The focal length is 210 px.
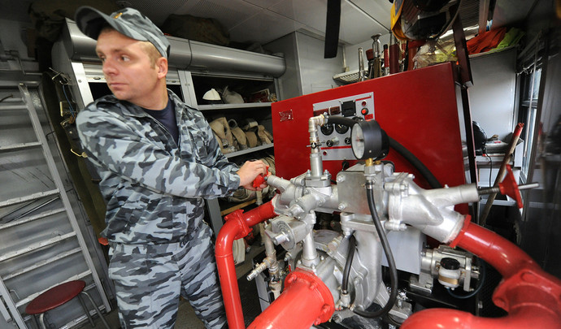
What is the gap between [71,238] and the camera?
206cm

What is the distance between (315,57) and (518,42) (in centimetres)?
255

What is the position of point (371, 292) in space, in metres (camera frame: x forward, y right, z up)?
(0.79, 0.34, -0.48)

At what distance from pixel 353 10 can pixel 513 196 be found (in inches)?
115

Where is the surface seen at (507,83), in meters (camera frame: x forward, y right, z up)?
(2.89, 3.07, 1.10)

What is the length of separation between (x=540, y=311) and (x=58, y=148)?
307 cm

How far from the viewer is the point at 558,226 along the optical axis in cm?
62

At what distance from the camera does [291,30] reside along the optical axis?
291cm

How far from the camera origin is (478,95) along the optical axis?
121 inches

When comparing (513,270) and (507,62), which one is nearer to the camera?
(513,270)

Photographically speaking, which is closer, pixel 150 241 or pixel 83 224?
pixel 150 241

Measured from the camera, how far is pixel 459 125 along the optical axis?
833 millimetres

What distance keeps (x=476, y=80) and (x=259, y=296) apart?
3.99m

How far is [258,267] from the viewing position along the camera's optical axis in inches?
36.0

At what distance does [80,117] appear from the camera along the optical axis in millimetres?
829

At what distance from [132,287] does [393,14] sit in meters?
1.77

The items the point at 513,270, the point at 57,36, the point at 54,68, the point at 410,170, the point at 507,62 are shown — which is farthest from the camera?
the point at 507,62

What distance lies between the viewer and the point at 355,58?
12.9 feet

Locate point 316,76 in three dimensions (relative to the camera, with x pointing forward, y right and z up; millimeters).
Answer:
(3311, 560, 1358)

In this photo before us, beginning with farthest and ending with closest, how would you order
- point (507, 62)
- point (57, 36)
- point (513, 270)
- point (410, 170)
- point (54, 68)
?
point (507, 62), point (54, 68), point (57, 36), point (410, 170), point (513, 270)

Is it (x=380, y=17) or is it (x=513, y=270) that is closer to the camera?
(x=513, y=270)

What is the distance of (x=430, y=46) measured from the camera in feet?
3.37

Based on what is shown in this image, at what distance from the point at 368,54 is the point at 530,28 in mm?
2123
